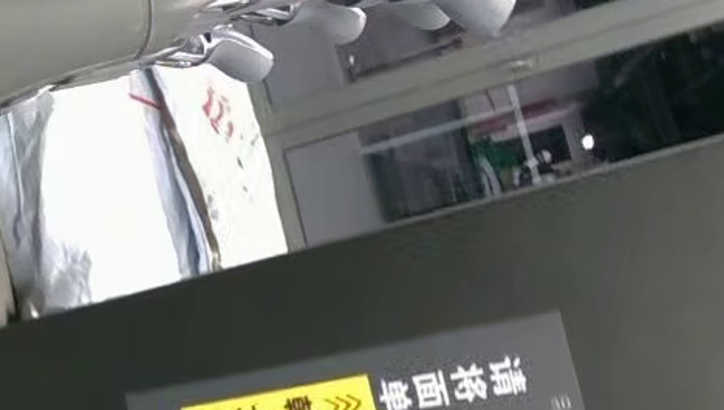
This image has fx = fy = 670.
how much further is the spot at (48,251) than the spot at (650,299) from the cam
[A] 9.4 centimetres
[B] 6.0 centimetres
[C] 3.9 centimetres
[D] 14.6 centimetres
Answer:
[D] 14.6 centimetres
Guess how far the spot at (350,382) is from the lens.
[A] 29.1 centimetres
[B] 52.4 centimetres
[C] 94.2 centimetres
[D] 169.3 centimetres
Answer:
[A] 29.1 centimetres
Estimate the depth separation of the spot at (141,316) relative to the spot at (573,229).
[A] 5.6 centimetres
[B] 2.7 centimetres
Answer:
[A] 5.6 centimetres
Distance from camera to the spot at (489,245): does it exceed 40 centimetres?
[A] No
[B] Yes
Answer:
[A] No
